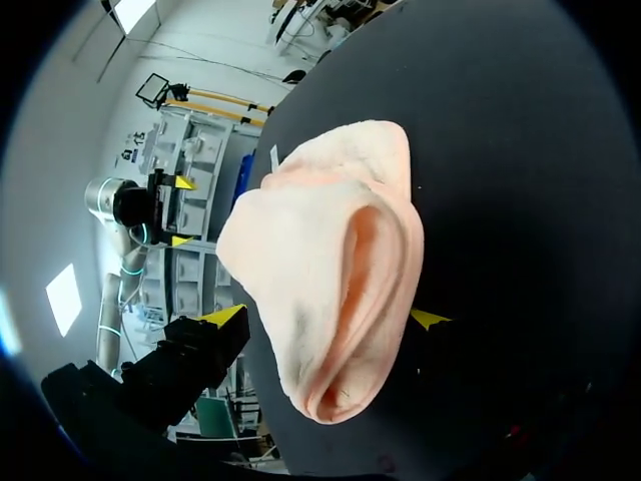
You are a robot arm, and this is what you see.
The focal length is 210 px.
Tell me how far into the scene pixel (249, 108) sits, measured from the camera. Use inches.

65.9 in.

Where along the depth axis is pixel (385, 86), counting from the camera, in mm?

135 mm.

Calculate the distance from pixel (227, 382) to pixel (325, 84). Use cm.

316.2 cm.

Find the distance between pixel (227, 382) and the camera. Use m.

2.135 m.

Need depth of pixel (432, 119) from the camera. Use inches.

3.9 in.

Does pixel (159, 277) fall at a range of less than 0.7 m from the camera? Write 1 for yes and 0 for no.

0

